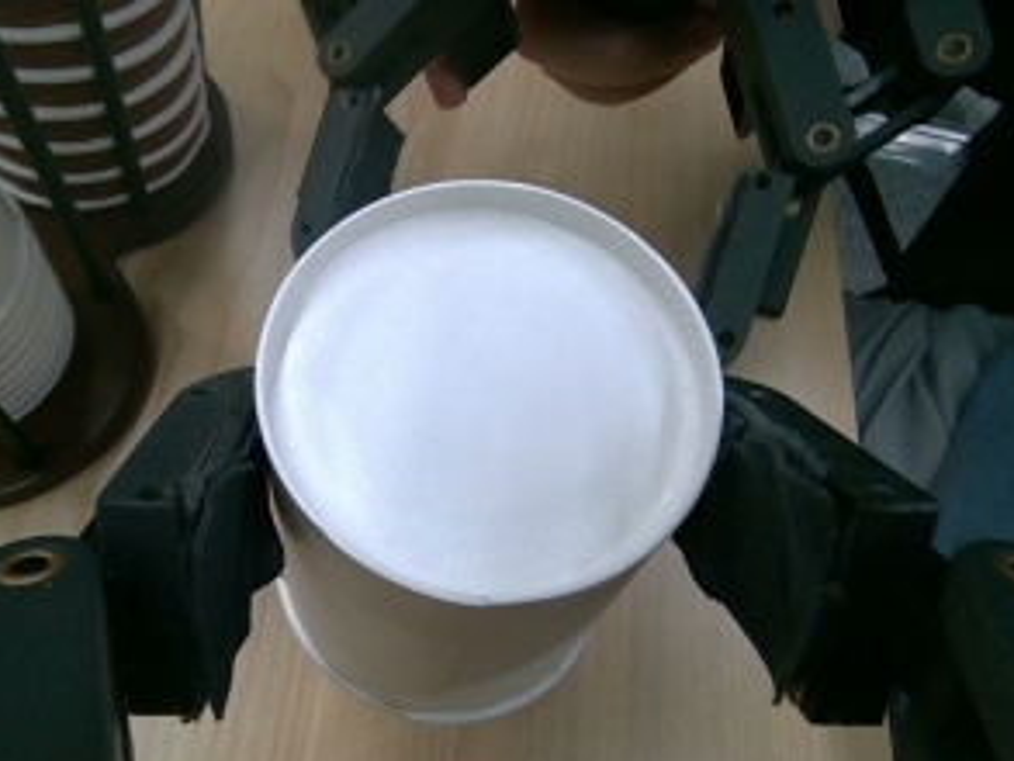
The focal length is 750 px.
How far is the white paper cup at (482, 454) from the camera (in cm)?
8.7
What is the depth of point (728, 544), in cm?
9.2
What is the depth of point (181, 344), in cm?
27.0
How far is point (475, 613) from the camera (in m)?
0.081
